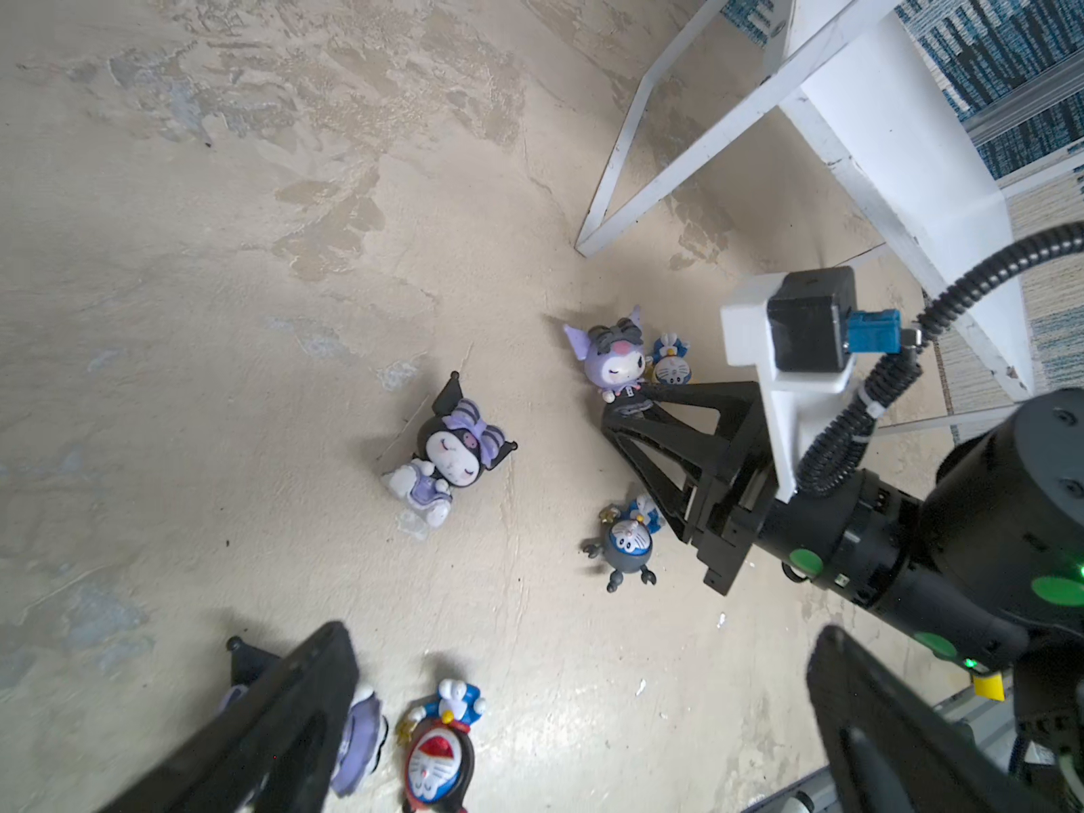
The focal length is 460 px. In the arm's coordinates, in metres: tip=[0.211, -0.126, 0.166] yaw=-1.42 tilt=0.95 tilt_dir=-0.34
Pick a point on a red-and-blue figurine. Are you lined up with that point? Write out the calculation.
Red-and-blue figurine: pixel (435, 753)
Going straight down, the gripper lands at: (405, 602)
Error right in the image ≈ 0.014 m
Error up in the image ≈ -0.053 m
Image right, in the arm's axes = (cos(yaw), sin(yaw)) = (cos(-1.42), sin(-1.42)) = (0.150, -0.989)
Image up, in the arm's axes = (-sin(yaw), cos(yaw)) = (0.989, 0.150)
Move = error right × image right + error up × image up = 0.014 × (0.150, -0.989) + (-0.053) × (0.989, 0.150) = (-0.050, -0.022) m
New position = tip + move = (0.211, -0.126) + (-0.050, -0.022) = (0.161, -0.148) m
Distance to move = √((-0.050)² + (-0.022)²) = 0.055 m
Lined up (within 0.02 m)? 0.055 ≥ 0.02, so no
